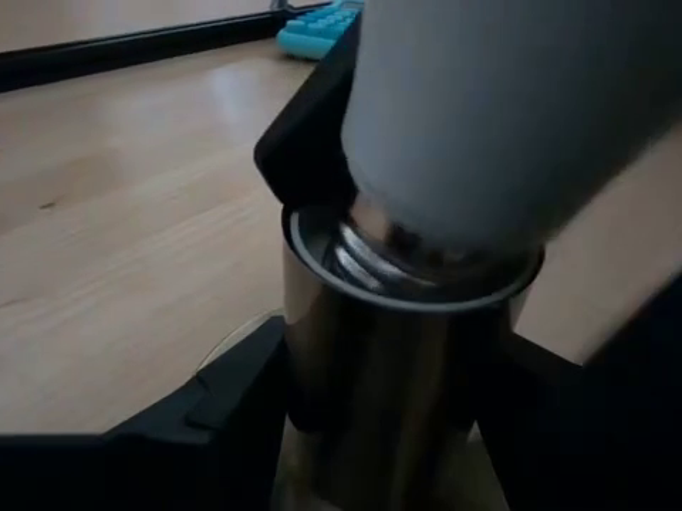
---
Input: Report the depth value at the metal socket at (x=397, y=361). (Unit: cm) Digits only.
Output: 7.1
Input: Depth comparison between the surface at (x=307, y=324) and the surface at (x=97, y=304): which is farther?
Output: surface at (x=97, y=304)
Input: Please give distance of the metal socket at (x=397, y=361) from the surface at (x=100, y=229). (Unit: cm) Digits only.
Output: 15.5
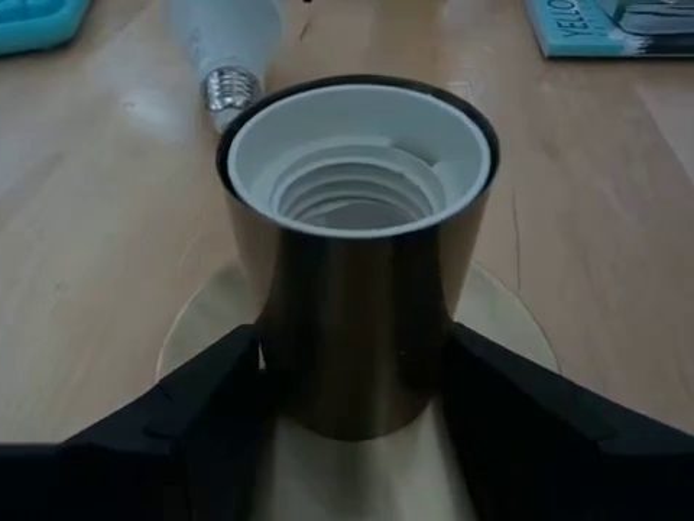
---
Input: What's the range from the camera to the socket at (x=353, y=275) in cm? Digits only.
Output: 6.8
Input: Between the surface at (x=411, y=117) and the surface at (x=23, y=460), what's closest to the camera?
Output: surface at (x=23, y=460)
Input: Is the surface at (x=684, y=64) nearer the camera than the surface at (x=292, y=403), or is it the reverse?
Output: surface at (x=292, y=403)
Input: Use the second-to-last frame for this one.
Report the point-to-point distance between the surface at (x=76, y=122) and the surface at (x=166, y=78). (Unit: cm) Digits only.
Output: 9.2
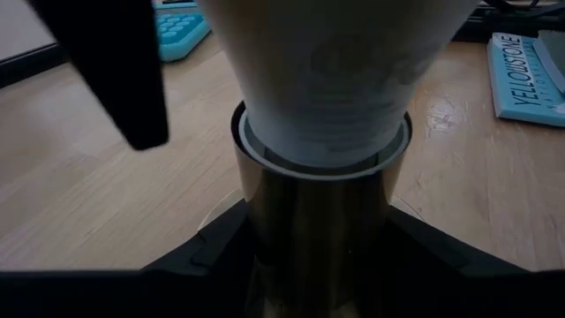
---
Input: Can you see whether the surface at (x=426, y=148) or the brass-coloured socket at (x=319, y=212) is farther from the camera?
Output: surface at (x=426, y=148)
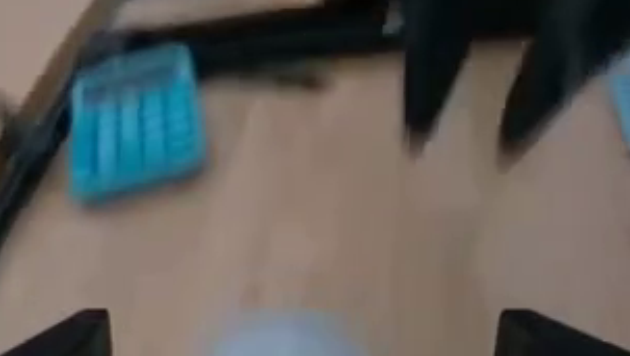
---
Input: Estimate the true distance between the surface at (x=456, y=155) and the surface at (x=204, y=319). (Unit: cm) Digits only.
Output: 20.0
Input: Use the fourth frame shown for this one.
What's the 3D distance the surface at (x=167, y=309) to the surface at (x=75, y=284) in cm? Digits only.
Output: 7.6
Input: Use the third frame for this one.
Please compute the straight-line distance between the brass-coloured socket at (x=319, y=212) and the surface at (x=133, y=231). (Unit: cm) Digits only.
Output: 10.8
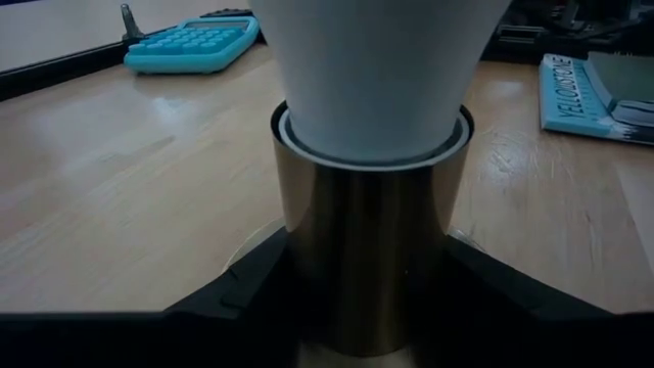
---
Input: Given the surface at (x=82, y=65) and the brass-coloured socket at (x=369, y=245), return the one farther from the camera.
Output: surface at (x=82, y=65)
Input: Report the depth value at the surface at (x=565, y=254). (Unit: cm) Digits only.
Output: 12.9
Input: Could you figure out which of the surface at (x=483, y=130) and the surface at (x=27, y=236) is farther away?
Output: surface at (x=483, y=130)
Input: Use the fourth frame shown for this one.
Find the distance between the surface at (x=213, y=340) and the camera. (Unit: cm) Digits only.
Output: 37.9
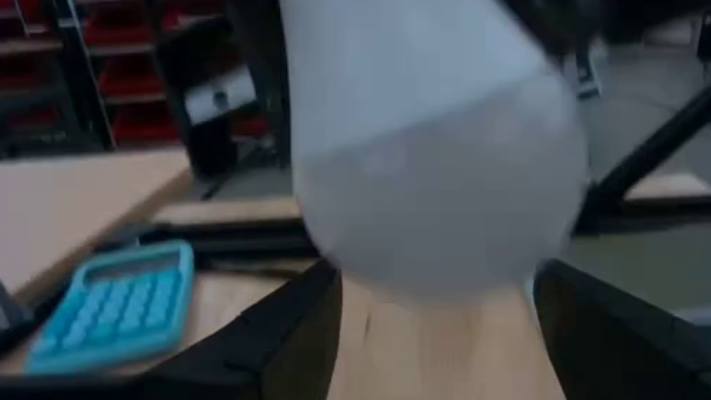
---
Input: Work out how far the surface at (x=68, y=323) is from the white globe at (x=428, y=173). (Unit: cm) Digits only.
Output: 39.5
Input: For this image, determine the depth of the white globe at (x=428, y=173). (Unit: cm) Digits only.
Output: 8.3
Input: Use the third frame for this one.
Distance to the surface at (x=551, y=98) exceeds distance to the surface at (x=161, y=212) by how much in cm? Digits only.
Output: 3.4
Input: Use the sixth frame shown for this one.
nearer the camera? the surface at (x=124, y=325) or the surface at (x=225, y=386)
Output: surface at (x=225, y=386)
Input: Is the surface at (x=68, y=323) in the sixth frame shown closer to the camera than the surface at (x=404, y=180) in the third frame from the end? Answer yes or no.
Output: Yes
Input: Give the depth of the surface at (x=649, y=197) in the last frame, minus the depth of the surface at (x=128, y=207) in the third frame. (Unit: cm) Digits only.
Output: 33.8
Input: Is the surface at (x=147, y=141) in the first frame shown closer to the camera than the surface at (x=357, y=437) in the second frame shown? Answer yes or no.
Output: No
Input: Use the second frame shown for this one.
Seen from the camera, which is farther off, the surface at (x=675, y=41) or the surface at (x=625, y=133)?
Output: surface at (x=675, y=41)
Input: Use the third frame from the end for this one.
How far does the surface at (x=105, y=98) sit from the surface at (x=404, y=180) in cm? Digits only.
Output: 26.3
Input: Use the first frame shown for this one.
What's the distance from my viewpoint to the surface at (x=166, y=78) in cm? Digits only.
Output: 33.6
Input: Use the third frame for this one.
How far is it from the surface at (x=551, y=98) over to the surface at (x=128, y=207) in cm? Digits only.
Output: 25.7
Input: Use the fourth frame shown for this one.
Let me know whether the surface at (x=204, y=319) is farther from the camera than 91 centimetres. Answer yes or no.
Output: No
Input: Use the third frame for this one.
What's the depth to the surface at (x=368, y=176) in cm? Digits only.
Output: 6.1
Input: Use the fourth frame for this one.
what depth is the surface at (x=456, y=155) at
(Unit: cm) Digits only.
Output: 46.3
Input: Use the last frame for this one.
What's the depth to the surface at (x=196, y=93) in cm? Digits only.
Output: 18.3
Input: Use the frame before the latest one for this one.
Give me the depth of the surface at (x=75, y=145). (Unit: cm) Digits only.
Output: 22.3
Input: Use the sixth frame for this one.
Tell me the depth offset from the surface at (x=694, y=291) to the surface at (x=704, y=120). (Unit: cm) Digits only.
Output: 11.6
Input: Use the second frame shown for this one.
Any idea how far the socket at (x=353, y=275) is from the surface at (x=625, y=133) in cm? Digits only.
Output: 19.3
